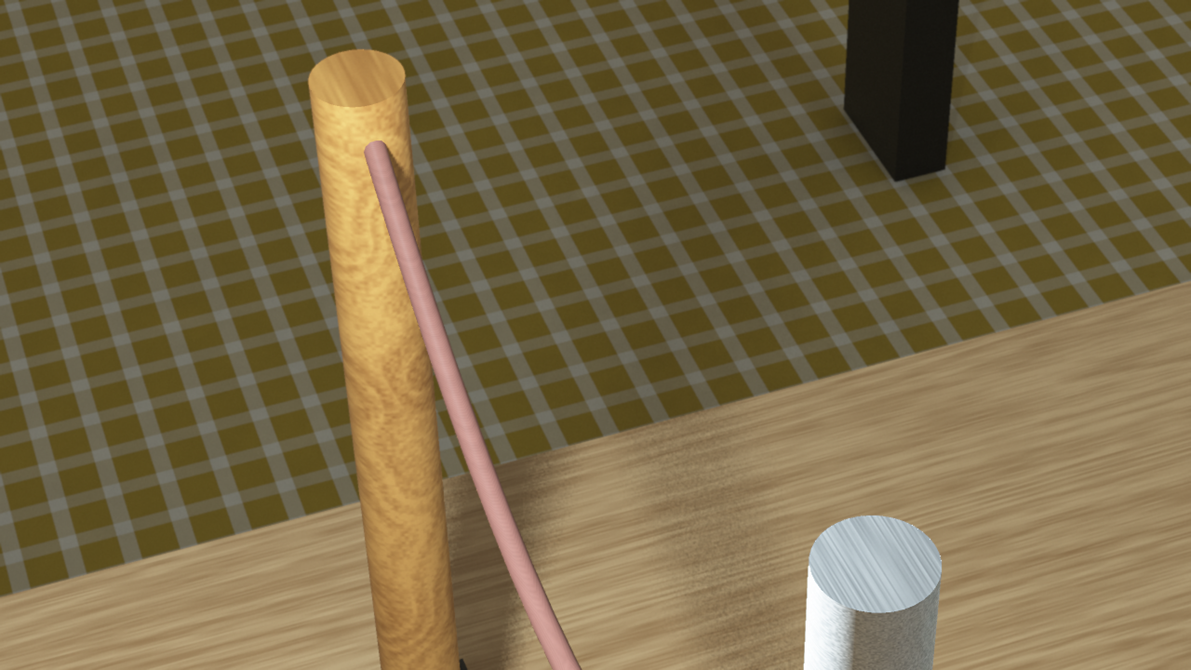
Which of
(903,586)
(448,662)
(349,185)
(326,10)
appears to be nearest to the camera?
(903,586)

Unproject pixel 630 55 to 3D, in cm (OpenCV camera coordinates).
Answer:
(3.1, -24.9, 231.9)

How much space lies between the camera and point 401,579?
0.694 m

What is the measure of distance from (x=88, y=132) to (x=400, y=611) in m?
1.619

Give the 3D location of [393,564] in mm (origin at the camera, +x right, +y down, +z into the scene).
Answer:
(-54, 61, 691)

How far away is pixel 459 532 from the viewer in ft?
2.897

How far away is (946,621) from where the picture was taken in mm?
848

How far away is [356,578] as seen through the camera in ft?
2.850

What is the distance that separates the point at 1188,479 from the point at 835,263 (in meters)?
1.213

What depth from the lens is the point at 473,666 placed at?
0.839 m

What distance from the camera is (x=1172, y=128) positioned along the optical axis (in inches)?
87.42

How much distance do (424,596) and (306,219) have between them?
4.865ft

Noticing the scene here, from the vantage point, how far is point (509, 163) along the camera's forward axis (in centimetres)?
220.9

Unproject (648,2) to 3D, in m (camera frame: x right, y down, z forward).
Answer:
(0.048, -0.304, 2.379)

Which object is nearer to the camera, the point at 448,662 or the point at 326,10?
the point at 448,662

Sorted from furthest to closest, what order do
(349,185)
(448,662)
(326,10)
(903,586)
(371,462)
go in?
(326,10)
(448,662)
(371,462)
(349,185)
(903,586)

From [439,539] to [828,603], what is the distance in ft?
1.181

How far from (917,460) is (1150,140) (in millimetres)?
1371

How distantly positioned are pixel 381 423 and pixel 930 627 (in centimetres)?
32.7

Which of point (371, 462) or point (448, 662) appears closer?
point (371, 462)

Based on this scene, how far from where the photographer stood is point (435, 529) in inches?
27.07

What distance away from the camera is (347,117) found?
23.24 inches

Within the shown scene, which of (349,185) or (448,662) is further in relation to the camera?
(448,662)
